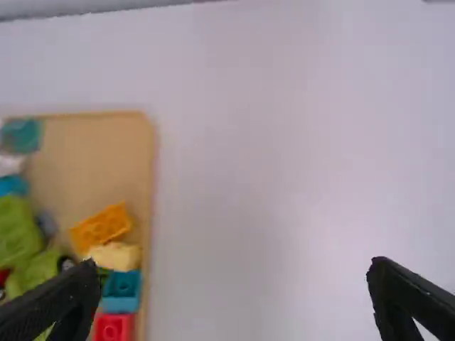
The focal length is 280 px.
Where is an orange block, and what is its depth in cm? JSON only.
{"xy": [100, 227], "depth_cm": 29.6}
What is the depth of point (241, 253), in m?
0.30
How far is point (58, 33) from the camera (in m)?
0.39
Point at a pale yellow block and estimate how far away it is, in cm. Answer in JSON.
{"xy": [115, 256], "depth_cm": 27.9}
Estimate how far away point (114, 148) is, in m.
0.34
